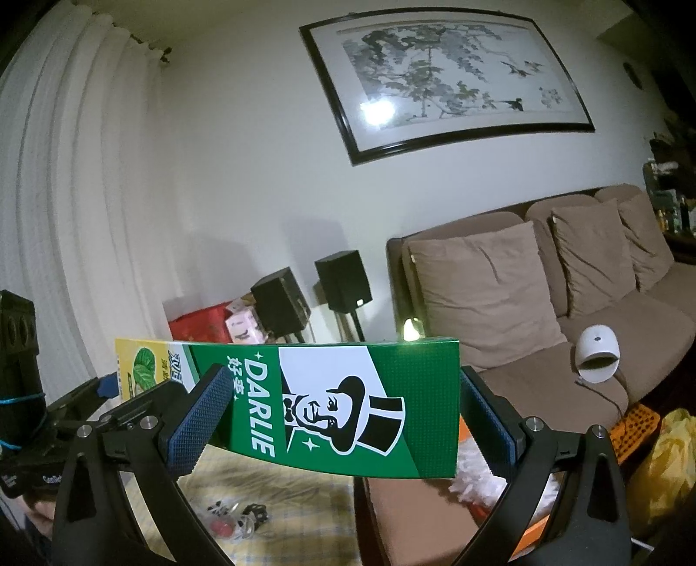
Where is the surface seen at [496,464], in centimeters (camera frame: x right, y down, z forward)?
(5.1, 5.8, 6.4)

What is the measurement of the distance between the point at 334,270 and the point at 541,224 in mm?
921

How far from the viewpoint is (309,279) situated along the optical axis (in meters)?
1.256

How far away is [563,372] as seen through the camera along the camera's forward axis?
595 millimetres

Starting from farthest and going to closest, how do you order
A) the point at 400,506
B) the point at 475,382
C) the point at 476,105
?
the point at 476,105
the point at 400,506
the point at 475,382

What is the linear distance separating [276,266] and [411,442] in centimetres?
123.1

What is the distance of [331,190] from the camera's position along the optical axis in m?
1.165

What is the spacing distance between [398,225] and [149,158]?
4.066 feet

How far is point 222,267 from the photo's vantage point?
49.90 inches

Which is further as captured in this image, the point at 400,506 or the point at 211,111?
the point at 211,111

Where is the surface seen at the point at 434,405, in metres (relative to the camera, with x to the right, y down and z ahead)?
(0.032, 0.040, 0.082)

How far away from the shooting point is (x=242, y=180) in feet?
3.846

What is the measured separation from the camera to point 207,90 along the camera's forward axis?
3.432 ft

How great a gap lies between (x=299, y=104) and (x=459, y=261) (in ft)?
3.395

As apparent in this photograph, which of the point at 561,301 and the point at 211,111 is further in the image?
the point at 211,111

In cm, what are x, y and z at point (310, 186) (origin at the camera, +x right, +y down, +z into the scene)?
(-14.2, -47.3, 116.6)

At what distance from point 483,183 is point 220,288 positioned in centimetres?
141.7

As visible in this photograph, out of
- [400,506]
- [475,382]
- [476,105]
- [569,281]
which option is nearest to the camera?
[475,382]

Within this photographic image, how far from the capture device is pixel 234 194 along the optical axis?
1.188 meters

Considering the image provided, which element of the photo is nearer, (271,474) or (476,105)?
(271,474)

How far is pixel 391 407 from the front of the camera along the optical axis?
0.281 ft

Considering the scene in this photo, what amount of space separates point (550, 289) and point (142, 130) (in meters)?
1.958

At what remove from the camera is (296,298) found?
1.007 metres
